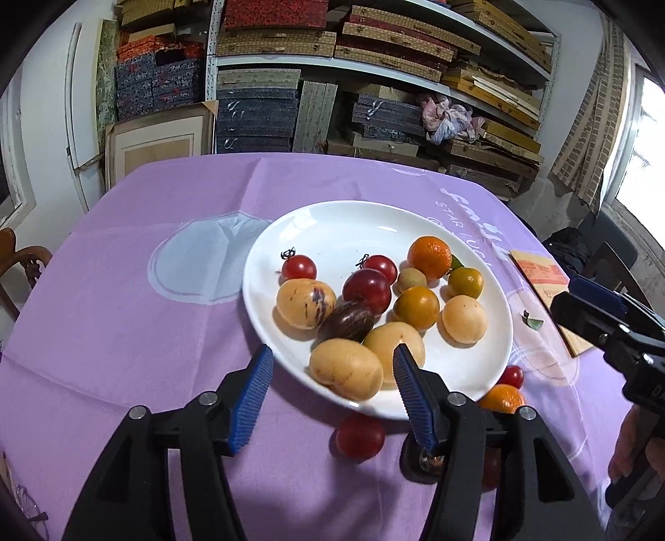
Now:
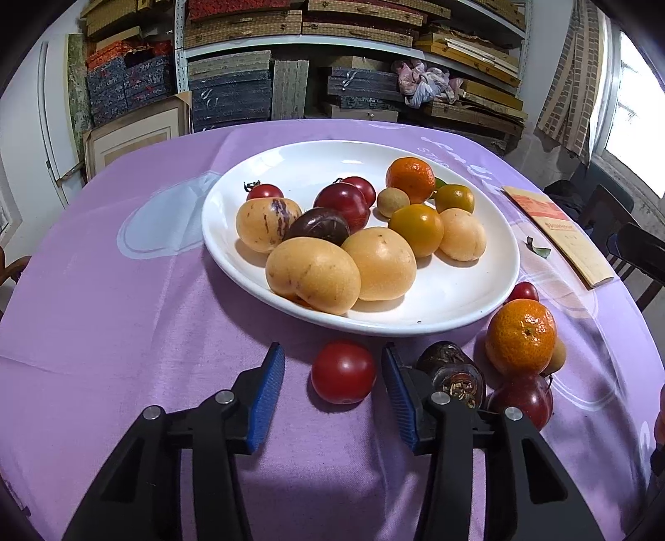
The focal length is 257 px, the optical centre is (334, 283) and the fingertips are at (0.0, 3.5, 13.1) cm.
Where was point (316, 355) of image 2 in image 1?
[339, 422]
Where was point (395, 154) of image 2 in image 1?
[418, 224]
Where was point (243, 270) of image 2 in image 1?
[279, 343]
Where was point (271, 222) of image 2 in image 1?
[311, 311]
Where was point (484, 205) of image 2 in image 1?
[491, 285]
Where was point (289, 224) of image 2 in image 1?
[326, 314]
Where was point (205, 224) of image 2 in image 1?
[245, 288]
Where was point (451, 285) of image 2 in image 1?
[450, 367]
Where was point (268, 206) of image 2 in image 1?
[309, 295]
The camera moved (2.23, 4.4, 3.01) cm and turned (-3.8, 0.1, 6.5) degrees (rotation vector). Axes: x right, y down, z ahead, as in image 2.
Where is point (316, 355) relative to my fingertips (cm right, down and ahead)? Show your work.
Match in image 1: (339, 422)
Lens distortion: too large to triangulate
Estimated depth ≈ 13.8 cm
Right of the camera = (x - centre x) × depth / focal length = (316 - 334) × 13.8 / 257 = -1.0 cm
Down from the camera = (y - centre y) × depth / focal length = (355 - 283) × 13.8 / 257 = 3.9 cm
From the fingertips = (right, down, depth) - fingertips = (-1.0, 3.9, 13.8) - (0.0, 3.5, 13.1) = (-1.0, 0.4, 0.7) cm
Between the fingers? maybe
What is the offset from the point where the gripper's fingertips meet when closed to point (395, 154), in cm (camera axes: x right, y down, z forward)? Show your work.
Match in image 1: (418, 224)
Lens distortion: too large to triangulate
Estimated depth ≈ 27.2 cm
Right of the camera ≈ 7.2 cm
Down from the camera ≈ -15.4 cm
From the fingertips = (right, down, depth) - fingertips = (7.2, -15.4, 27.2) - (0.0, 3.5, 13.1) = (7.2, -18.9, 14.1) cm
Between the fingers? no
